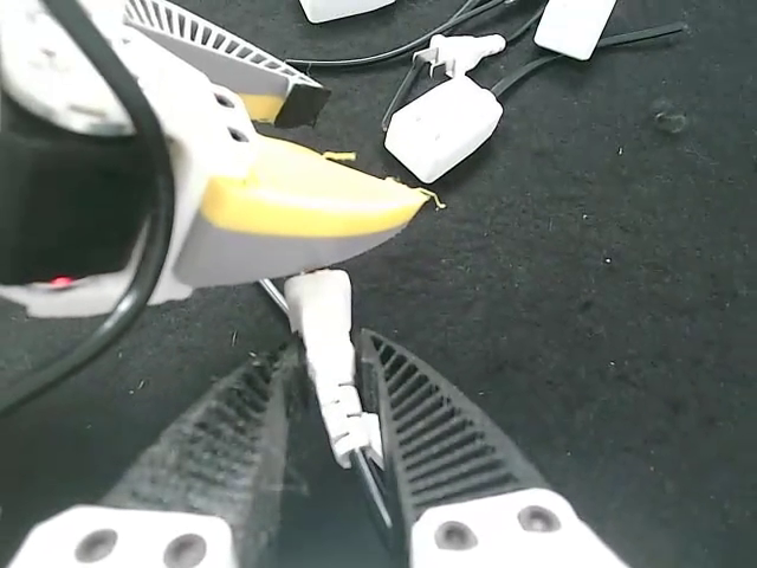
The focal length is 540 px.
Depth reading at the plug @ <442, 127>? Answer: ~22.4 cm
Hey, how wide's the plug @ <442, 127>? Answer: ~3.2 cm
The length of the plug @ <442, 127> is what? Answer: ~5.2 cm
